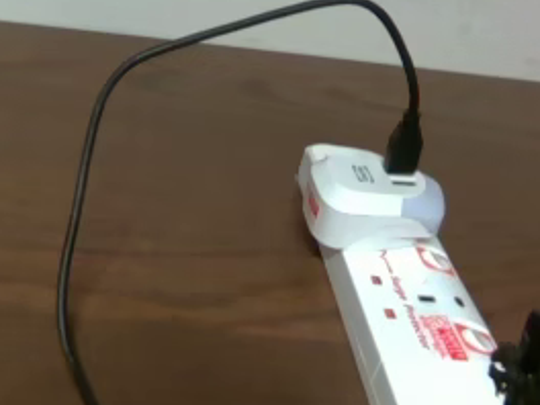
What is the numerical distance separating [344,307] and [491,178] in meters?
0.217

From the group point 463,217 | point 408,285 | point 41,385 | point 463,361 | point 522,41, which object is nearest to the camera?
point 41,385

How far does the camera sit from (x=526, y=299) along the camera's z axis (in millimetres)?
407

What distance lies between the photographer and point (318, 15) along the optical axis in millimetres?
610

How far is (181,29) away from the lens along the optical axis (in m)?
0.597

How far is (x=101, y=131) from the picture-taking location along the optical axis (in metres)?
0.440

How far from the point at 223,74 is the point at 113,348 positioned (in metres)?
0.300

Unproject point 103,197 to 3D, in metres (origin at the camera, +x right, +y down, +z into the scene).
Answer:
(-0.098, -0.003, 0.383)

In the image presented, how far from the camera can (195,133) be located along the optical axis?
0.459m

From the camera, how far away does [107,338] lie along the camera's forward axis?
30.3 centimetres

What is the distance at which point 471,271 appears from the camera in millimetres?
418

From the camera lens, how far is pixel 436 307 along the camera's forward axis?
33.3cm

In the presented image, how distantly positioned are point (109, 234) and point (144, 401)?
0.108 meters

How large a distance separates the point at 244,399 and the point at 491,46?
48.4cm

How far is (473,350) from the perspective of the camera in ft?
1.028

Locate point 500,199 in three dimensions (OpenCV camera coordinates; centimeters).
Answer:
(15.6, -0.4, 48.9)

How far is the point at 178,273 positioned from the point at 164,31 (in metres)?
0.319

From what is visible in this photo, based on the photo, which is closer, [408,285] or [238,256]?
[408,285]

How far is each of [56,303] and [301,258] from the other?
13.5cm

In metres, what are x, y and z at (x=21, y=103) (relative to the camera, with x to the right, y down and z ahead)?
(-0.177, -0.070, 0.450)

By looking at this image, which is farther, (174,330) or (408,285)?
(408,285)

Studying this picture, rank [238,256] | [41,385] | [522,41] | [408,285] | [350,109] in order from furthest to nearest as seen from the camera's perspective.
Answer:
1. [522,41]
2. [350,109]
3. [238,256]
4. [408,285]
5. [41,385]
